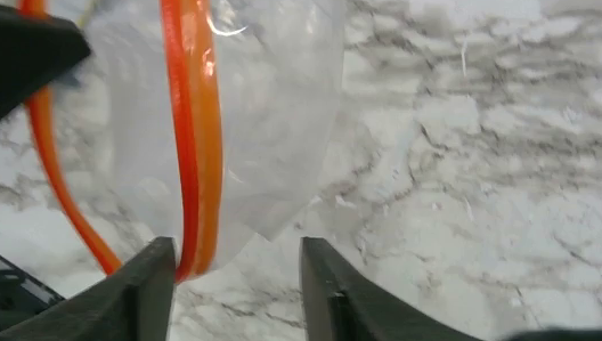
- estimated 3D distance, the surface at x=315, y=159 to the surface at x=115, y=299 (centimeters): 30
- depth of the surface at x=115, y=299 (centimeters): 9
- depth reading for the surface at x=5, y=259 (centimeters): 51
- the surface at x=351, y=329 z-depth (centimeters): 9
- the surface at x=471, y=73 or the surface at x=55, y=274 in front: surface at x=471, y=73
- the surface at x=55, y=274 → the surface at x=471, y=73 length (centimeters): 42
- measured distance the surface at x=351, y=329 to the surface at x=5, y=259 (centimeters): 54
- the surface at x=445, y=250 distance to camera (centimeters): 34
